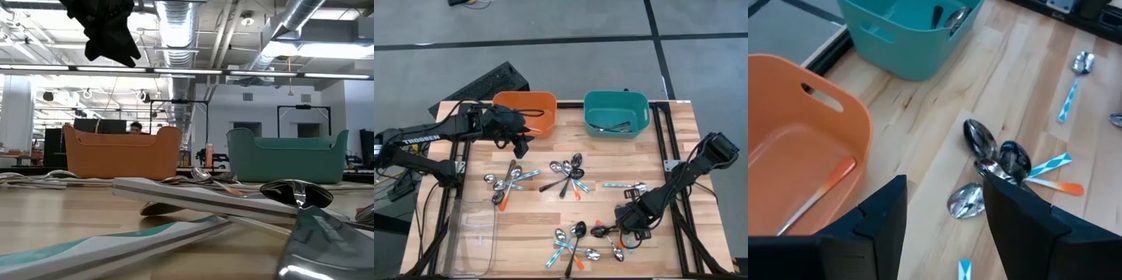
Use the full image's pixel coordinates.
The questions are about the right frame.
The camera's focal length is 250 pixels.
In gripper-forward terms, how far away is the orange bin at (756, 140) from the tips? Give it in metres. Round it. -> 0.22 m
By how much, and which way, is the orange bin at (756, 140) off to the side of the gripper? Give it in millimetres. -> 231 mm to the left
